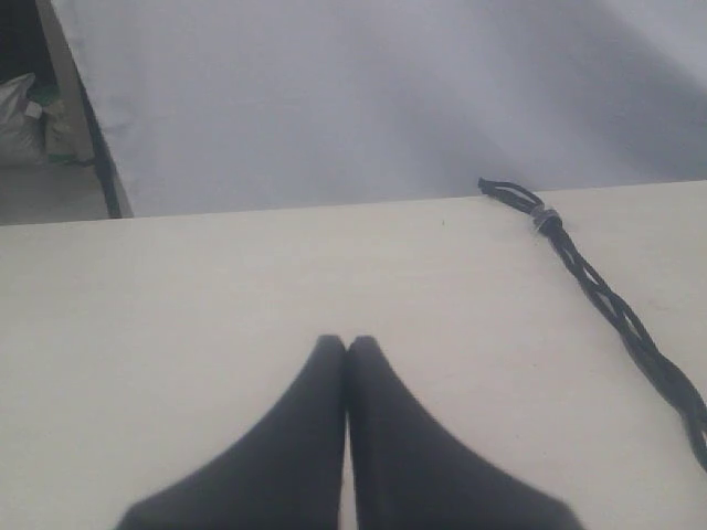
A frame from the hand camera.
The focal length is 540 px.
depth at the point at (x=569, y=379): 42 cm
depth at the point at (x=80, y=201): 239 cm
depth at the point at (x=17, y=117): 263 cm
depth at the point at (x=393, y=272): 57 cm
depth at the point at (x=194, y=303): 53 cm
